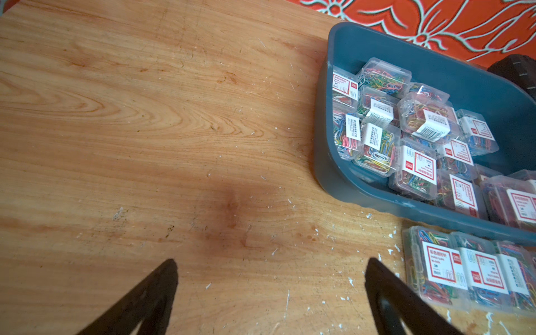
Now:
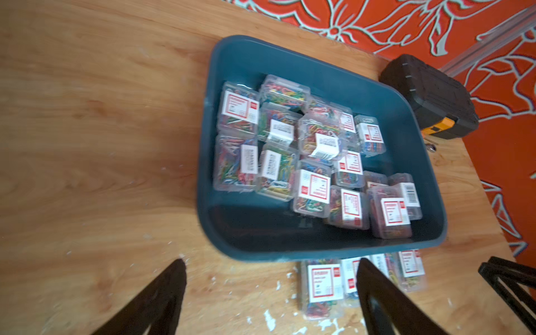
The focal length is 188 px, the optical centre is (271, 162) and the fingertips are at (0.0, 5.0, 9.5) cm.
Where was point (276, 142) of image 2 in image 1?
[375, 119]
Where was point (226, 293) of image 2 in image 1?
[328, 248]
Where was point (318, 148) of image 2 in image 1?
[426, 123]
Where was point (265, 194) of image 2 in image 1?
[363, 164]
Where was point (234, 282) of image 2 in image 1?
[335, 240]
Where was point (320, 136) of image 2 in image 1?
[428, 113]
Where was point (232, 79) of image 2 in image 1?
[334, 64]
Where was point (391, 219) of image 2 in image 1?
[524, 214]
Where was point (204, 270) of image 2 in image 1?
[308, 220]
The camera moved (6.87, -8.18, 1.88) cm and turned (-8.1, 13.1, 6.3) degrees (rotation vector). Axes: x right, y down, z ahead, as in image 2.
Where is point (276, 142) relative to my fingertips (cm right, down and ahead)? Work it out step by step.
In image 1: (375, 119)
Lens distortion: small
With the camera's turn undone = (375, 119) rotated by (8.1, -13.1, -6.3) degrees = (321, 87)
Parallax in y = 87 − 142 = -55 px
Pixels from centre = 87 − 162 = -75 px
Depth = (focal length × move down − pixels from centre × move ahead) ÷ parallax = (188 × (-8.18) − (-75) × 1.88) ÷ (-55) = (-1537.84 − (-141)) ÷ (-55) = -1396.84 ÷ (-55) = 25.4 cm
Right of the camera ≈ 0.8 cm
Down from the camera ≈ -2.5 cm
From the fingertips = (right, down, depth) − fingertips = (0.8, -2.5, 25.4) − (0.0, 5.0, 9.5) = (0.8, -7.5, 15.9) cm
Between the fingers? no
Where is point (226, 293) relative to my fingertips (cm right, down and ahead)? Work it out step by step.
In image 1: (328, 248)
Lens distortion: small
With the camera's turn undone = (328, 248) rotated by (8.1, -13.1, -6.3) degrees = (289, 211)
Parallax in y = 211 − 293 = -82 px
Pixels from centre = 211 − 162 = 49 px
Depth = (focal length × move down − pixels from centre × move ahead) ÷ parallax = (188 × (-8.18) − 49 × 1.88) ÷ (-82) = (-1537.84 − 92.12) ÷ (-82) = -1629.96 ÷ (-82) = 19.9 cm
Right of the camera ≈ -4.7 cm
Down from the camera ≈ 13.1 cm
From the fingertips = (right, down, depth) − fingertips = (-4.7, 13.1, 19.9) − (0.0, 5.0, 9.5) = (-4.7, 8.1, 10.4) cm
Between the fingers? no
